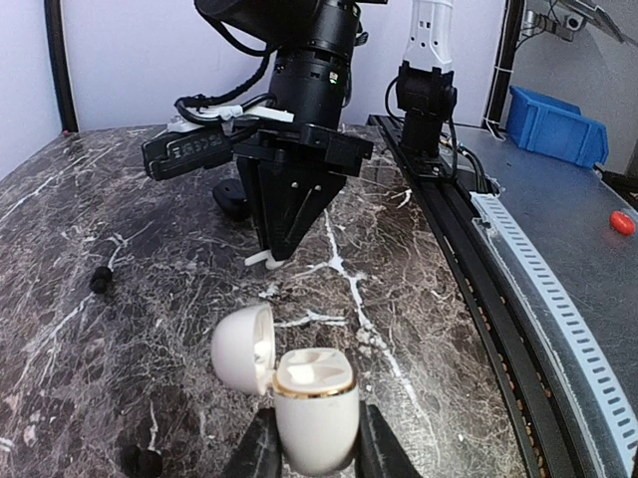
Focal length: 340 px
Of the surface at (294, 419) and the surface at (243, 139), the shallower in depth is the surface at (294, 419).
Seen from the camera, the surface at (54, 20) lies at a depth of 0.505 m.
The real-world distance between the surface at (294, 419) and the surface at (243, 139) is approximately 0.183 m.
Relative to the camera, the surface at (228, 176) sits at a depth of 0.444 m.
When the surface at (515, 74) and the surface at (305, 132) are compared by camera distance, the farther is the surface at (515, 74).
